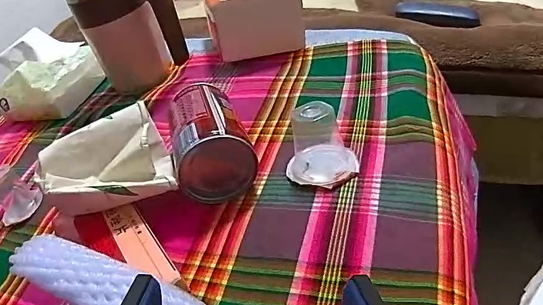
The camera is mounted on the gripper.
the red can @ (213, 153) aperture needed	4.6 cm.
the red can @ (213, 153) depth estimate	22.5 cm.
